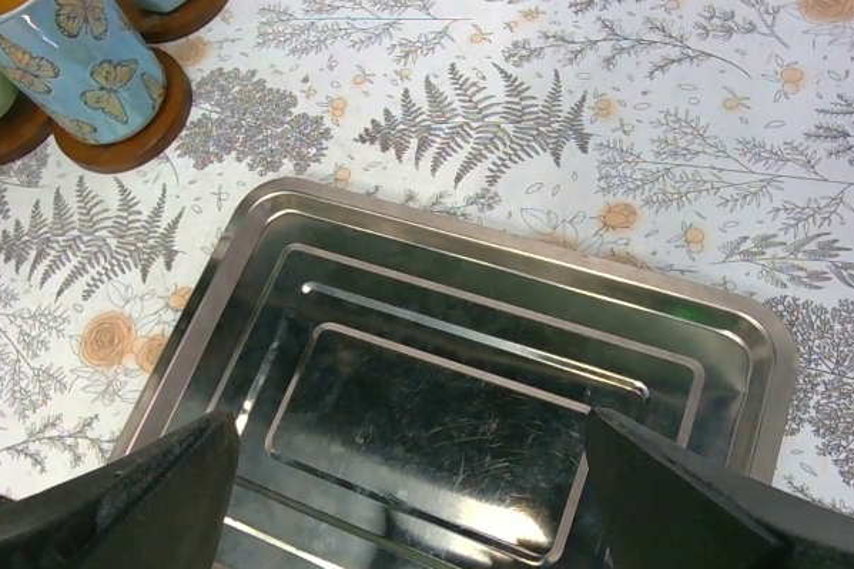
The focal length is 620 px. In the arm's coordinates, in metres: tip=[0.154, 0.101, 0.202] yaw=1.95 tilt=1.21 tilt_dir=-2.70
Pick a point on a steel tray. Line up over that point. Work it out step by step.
Steel tray: at (716, 328)
Going straight down, the gripper lands at: (478, 500)
Gap right in the picture: about 0.136 m
Gap up in the picture: about 0.090 m
Picture right, in the arm's axes = (cos(yaw), sin(yaw)) = (cos(1.95), sin(1.95)) = (-0.370, 0.929)
Picture up, in the arm's axes = (-sin(yaw), cos(yaw)) = (-0.929, -0.370)
Move = gap right * picture right + gap up * picture up = 0.136 * (-0.370, 0.929) + 0.090 * (-0.929, -0.370) = (-0.134, 0.093) m
Goal = tip + move = (0.154, 0.101) + (-0.134, 0.093) = (0.020, 0.194) m
Distance to move = sqrt((-0.134)^2 + 0.093^2) = 0.163 m
Lined up already (within 0.02 m)? 0.163 >= 0.02, so no
